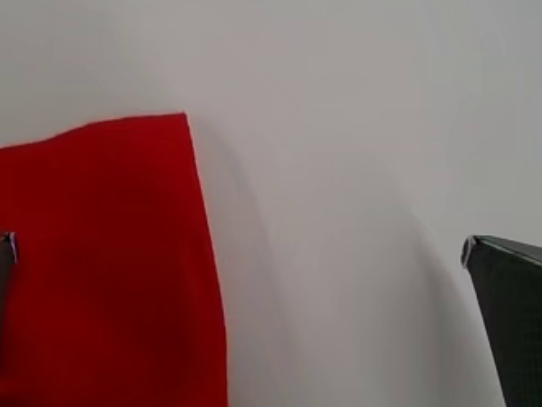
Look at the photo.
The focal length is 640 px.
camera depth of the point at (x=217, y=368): 10.2 centimeters
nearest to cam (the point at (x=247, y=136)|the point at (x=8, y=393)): the point at (x=8, y=393)
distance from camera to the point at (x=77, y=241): 10.4 centimeters
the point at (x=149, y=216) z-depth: 10.9 centimeters
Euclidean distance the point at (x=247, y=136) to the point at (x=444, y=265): 4.3 centimeters
